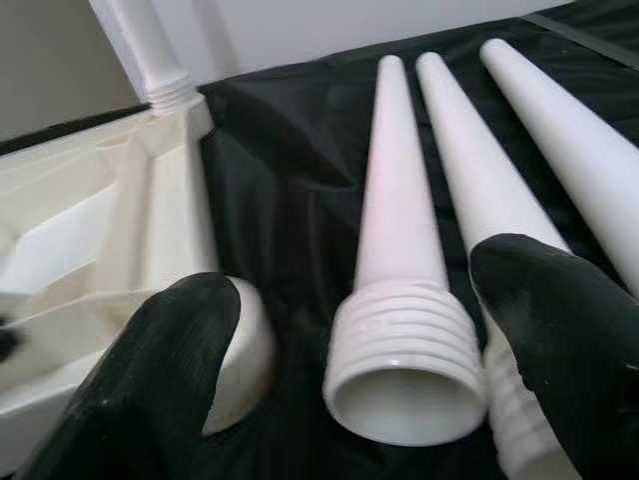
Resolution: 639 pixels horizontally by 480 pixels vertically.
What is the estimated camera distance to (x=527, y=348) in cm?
7.9

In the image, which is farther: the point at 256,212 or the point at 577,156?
the point at 256,212

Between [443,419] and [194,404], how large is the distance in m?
0.065

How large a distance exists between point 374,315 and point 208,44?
0.503 meters

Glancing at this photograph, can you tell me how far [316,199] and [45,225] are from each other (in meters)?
0.213

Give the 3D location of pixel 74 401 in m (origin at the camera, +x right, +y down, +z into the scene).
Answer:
(-0.035, 0.024, 0.058)

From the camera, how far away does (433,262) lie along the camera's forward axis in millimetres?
135

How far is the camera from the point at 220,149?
33.1 centimetres

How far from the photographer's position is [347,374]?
0.326 ft

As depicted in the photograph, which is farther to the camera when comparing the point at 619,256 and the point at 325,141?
the point at 325,141

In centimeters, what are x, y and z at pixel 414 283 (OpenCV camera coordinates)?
(2.7, 1.4, 11.7)

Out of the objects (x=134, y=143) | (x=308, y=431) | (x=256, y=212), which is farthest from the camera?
(x=134, y=143)

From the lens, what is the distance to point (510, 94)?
256 millimetres

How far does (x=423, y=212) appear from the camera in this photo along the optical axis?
15.9cm

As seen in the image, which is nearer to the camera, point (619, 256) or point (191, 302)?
point (191, 302)

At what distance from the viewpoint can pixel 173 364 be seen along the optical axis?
0.216 ft

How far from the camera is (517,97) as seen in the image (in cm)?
24.5

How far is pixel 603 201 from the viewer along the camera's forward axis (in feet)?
0.508

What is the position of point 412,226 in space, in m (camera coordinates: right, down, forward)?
(0.034, -0.003, 0.150)

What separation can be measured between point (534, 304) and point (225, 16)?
52.1 cm

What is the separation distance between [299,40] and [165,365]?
1.637 ft

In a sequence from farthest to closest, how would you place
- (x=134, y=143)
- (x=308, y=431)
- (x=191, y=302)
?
1. (x=134, y=143)
2. (x=308, y=431)
3. (x=191, y=302)

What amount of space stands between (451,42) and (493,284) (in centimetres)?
41.6
